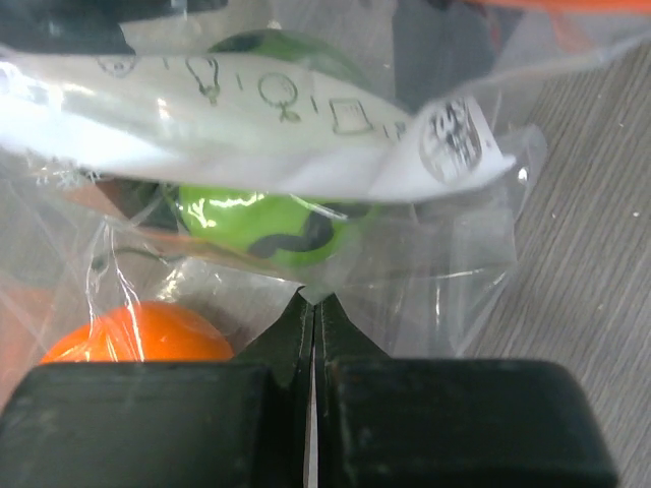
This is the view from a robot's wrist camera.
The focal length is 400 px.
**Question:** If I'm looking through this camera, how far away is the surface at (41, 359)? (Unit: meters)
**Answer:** It's roughly 0.201 meters from the lens.

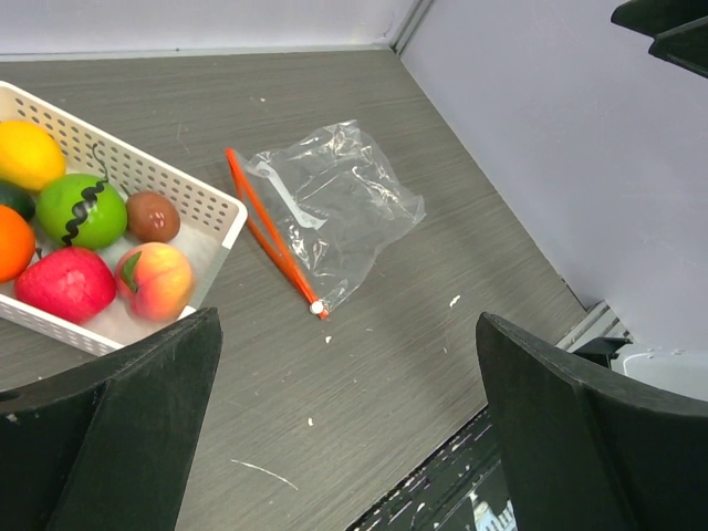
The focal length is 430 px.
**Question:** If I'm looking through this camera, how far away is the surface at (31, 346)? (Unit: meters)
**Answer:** It's roughly 0.419 meters from the lens.

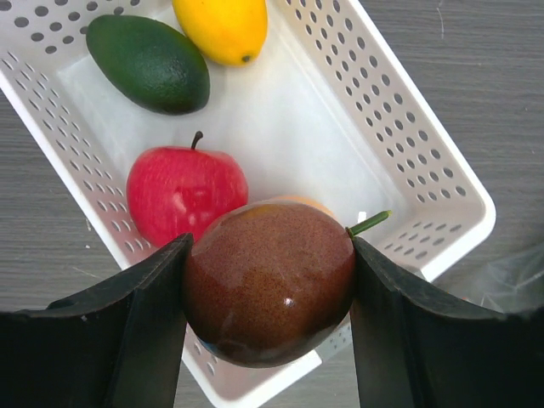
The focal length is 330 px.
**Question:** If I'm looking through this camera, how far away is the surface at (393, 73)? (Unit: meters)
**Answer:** It's roughly 0.210 meters from the lens.

